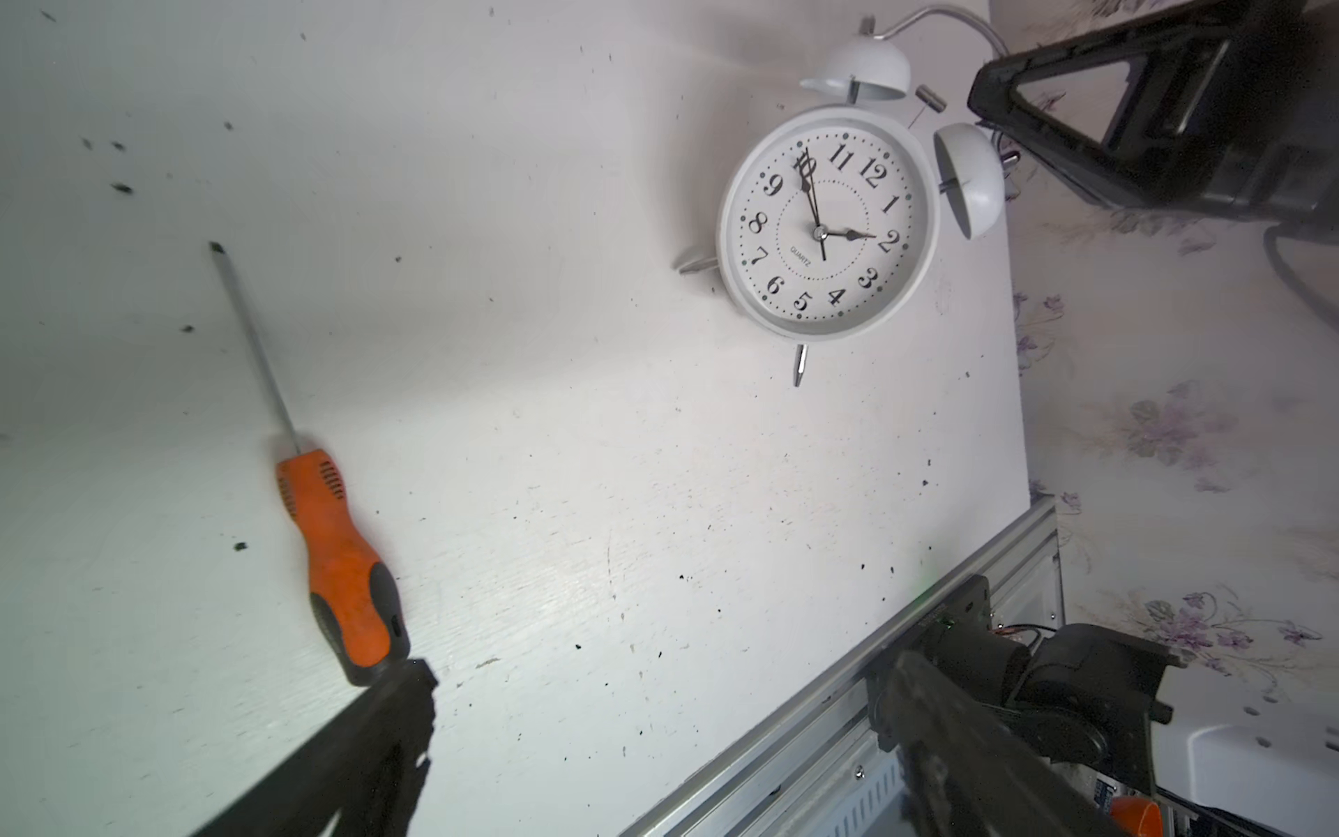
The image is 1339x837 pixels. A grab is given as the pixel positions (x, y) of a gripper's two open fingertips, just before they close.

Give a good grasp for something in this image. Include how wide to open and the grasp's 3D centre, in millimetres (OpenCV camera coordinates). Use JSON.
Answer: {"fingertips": [[266, 590], [408, 527]], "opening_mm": 47, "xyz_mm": [-122, 52, 180]}

